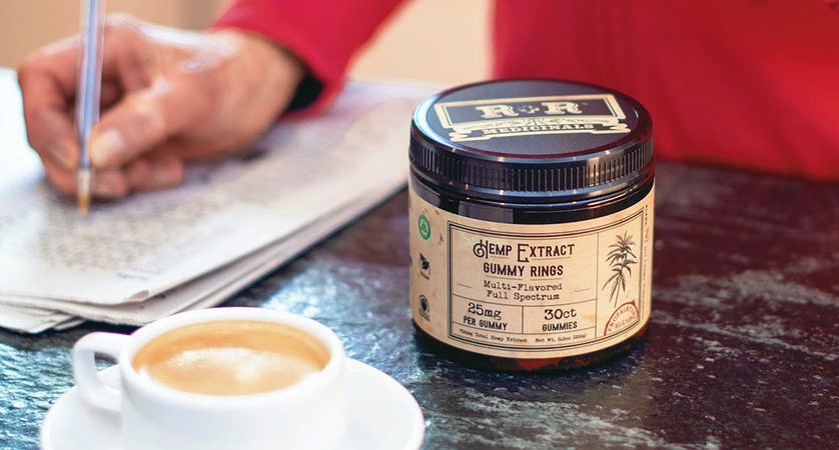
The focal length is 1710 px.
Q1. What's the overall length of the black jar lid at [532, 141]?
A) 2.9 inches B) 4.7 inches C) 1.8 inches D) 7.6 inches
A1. A

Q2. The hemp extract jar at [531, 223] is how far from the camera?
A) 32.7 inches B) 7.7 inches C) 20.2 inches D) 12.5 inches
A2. C

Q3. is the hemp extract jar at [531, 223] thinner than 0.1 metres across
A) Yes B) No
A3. A

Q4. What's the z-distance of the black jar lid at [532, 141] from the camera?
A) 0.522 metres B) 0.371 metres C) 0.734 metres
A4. A

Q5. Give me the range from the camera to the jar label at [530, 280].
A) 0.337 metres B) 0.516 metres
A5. B

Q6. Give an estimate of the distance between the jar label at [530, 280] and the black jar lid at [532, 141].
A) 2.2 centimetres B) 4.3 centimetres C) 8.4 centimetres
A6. B

